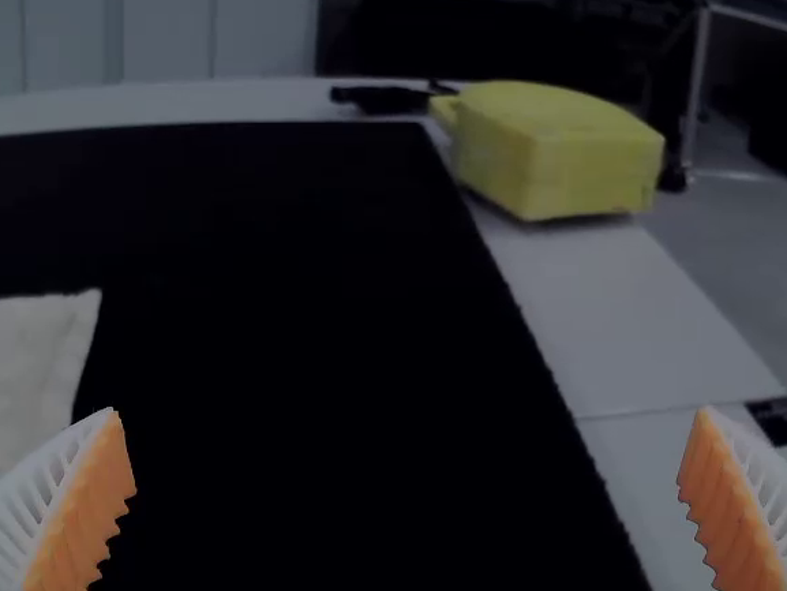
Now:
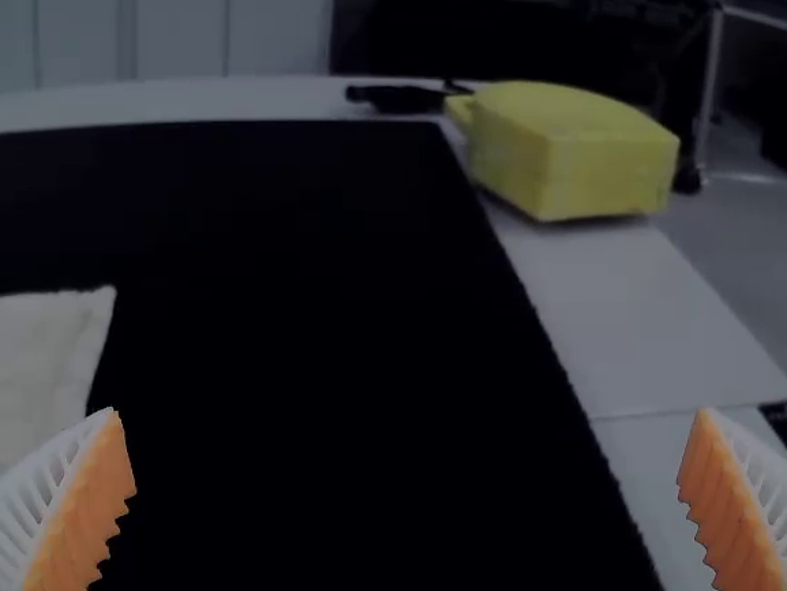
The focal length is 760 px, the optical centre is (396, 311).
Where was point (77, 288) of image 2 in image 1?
[62, 291]
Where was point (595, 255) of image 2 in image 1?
[580, 255]
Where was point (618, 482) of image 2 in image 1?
[604, 481]
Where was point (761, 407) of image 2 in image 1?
[748, 405]
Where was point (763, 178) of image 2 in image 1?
[750, 175]
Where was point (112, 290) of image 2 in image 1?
[98, 292]
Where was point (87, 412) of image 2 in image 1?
[80, 415]
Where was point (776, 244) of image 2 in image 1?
[764, 242]
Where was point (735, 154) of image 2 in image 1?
[723, 153]
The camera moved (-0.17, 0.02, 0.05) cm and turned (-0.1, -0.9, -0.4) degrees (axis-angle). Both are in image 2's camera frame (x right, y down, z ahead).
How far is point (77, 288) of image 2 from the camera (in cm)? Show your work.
In image 1: (62, 291)
Lens distortion: too large to triangulate
Depth by eye ≈ 50.1 cm
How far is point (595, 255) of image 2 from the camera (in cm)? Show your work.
In image 1: (580, 255)
Lens distortion: small
Without the rotation = (580, 255) rotated by (0.1, 0.9, 0.4) degrees = (593, 255)
Parallax in x = 593 - 595 = -2 px, too small to triangulate
Depth by eye ≈ 64.0 cm
